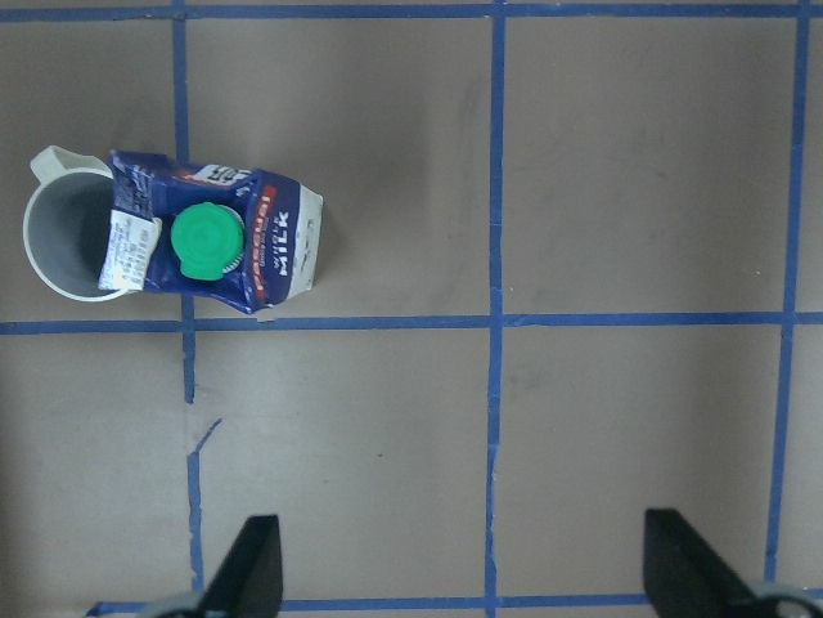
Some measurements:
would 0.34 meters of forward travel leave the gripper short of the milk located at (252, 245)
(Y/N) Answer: N
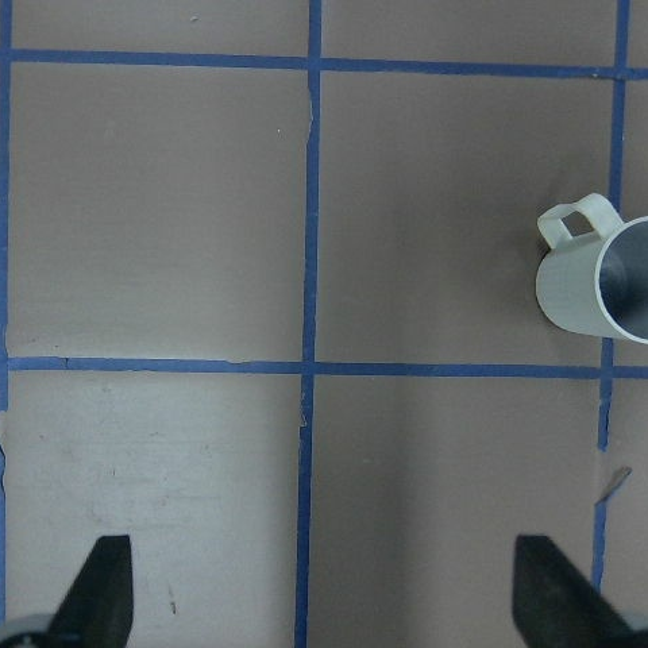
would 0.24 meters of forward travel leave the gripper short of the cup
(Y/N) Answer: Y
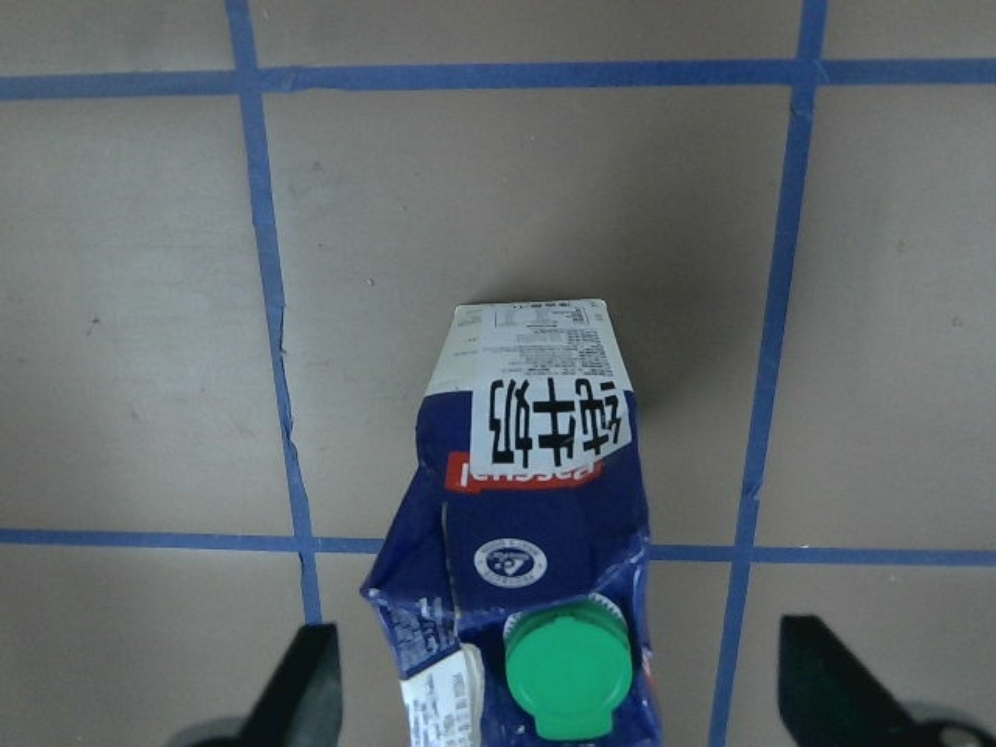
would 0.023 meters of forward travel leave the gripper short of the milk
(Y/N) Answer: Y
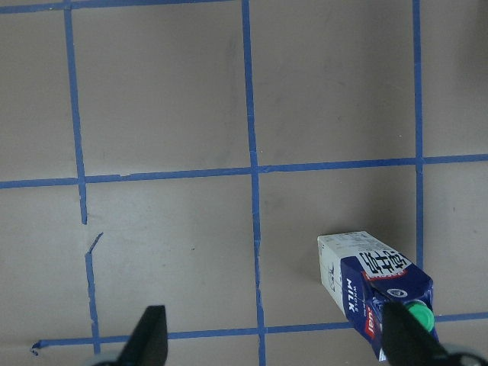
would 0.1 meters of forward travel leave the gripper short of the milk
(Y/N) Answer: Y
